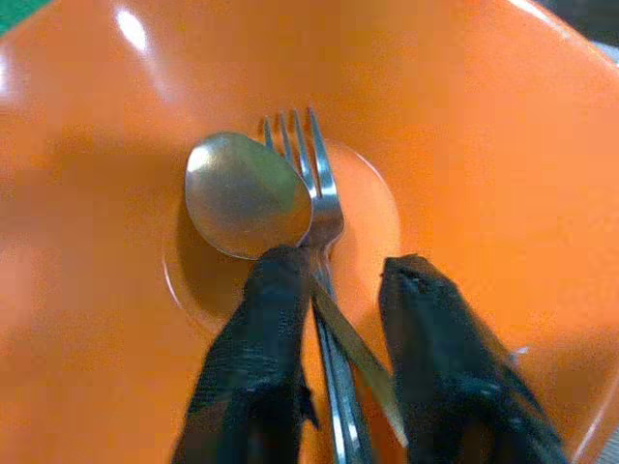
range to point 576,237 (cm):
12
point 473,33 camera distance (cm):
13
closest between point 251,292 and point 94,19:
point 251,292
